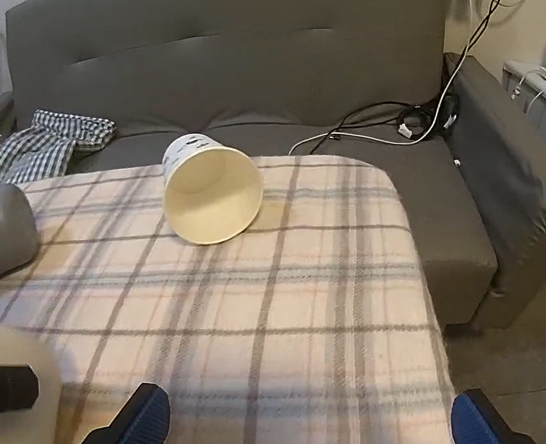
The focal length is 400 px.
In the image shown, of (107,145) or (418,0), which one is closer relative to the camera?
(418,0)

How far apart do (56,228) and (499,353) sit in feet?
2.700

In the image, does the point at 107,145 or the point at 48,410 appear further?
the point at 107,145

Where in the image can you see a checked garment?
[50,146]

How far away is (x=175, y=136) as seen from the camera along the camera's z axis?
0.920 meters

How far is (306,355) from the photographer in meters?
0.206

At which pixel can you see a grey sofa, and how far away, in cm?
(247, 63), 85.9 cm

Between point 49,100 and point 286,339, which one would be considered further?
point 49,100

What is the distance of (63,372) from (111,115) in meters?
0.874

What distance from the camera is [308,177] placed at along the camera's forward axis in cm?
34.8

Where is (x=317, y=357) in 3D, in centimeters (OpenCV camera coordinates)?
(2.4, 7.3, 20.4)

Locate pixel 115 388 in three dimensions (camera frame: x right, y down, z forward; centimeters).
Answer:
(-9.1, 9.0, 19.6)

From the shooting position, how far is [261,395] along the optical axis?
18.9 centimetres

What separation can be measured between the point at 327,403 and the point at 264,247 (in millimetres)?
126

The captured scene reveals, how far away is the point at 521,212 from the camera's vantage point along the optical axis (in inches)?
19.86

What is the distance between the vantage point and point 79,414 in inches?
7.21

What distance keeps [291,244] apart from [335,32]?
2.282ft

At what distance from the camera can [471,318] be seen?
62.9 centimetres

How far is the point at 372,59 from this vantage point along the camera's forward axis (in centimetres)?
82.3
